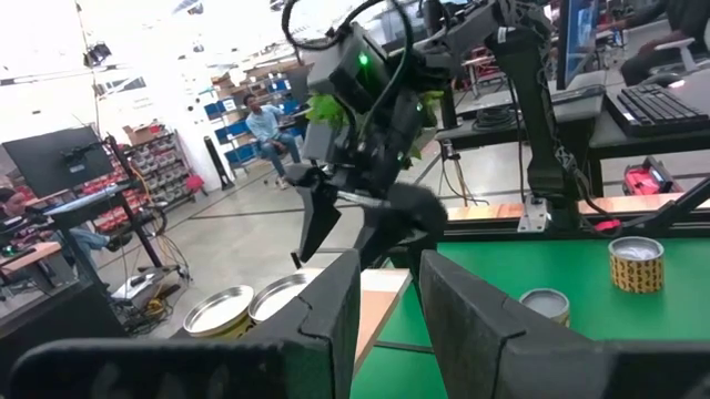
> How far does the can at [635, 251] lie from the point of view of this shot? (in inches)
~21.6 in.
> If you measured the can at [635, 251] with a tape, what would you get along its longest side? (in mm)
~88 mm.
